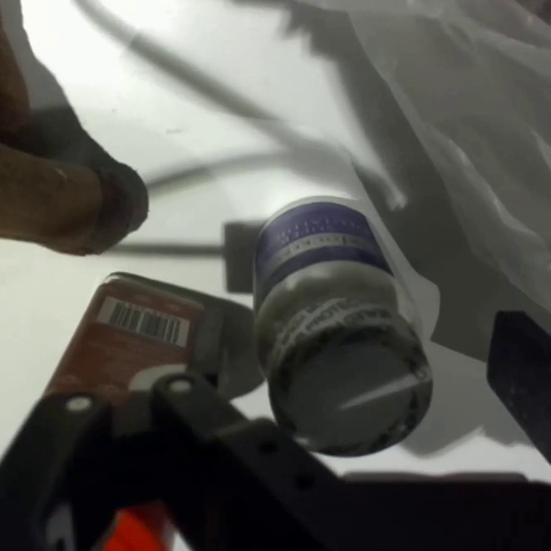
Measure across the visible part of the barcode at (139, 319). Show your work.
Physical size ≈ 3.0 cm
Edge pixels: (100, 308), (188, 334)
Size in pixels = √((188 − 100)² + (334 − 308)²) = 92 px
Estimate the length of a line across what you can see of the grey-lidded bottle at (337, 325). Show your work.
Physical size ≈ 4.2 cm
Edge pixels: (257, 346), (415, 306)
Size in pixels = √((415 − 257)² + (346 − 306)²) = 163 px
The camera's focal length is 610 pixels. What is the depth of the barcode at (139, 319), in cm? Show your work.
Depth = focal length × physical size / size in pixels = 610 × 3.0 / 92 = 19.9 cm
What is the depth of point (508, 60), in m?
0.13
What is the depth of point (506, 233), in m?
0.17
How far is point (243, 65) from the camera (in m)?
0.20
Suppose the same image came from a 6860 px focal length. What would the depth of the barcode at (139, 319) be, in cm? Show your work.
Depth = focal length × physical size / size in pixels = 6860 × 3.0 / 92 = 223.7 cm
